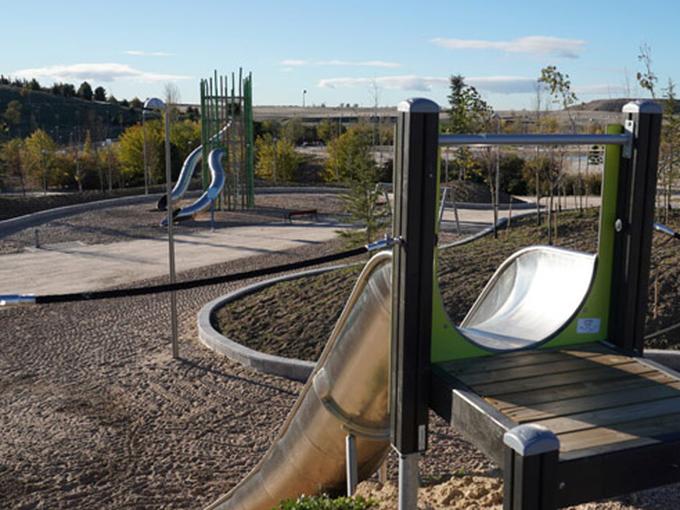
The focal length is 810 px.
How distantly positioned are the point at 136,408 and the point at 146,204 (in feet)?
60.0

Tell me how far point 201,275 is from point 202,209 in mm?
8070

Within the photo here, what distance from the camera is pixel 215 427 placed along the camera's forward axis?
7143mm

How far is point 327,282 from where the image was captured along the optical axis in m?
11.3

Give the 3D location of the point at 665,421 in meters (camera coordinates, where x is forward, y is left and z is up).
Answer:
(3.02, -1.26, -0.65)

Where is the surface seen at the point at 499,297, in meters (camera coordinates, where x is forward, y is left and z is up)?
(5.06, -1.01, -0.27)

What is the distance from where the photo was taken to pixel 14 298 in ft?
8.87

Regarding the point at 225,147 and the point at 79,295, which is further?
the point at 225,147

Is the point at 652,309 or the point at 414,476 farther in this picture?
the point at 652,309

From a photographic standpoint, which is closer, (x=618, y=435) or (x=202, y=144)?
(x=618, y=435)

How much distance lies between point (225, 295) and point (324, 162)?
23.6m

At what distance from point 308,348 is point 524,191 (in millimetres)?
20440

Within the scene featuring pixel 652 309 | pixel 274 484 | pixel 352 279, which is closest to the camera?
pixel 274 484

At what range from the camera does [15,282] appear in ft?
47.1

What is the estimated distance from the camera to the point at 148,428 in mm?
7238

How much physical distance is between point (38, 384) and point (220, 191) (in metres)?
14.0

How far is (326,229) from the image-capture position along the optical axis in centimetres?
1989

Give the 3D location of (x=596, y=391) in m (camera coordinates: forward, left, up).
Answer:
(3.41, -1.11, -0.59)

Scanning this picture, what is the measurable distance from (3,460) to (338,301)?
4.51 m

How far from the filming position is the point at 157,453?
6.72 metres

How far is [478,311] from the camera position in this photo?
5193 millimetres

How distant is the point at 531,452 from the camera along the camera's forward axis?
97.3 inches

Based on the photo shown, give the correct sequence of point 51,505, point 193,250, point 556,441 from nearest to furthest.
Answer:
point 556,441 < point 51,505 < point 193,250
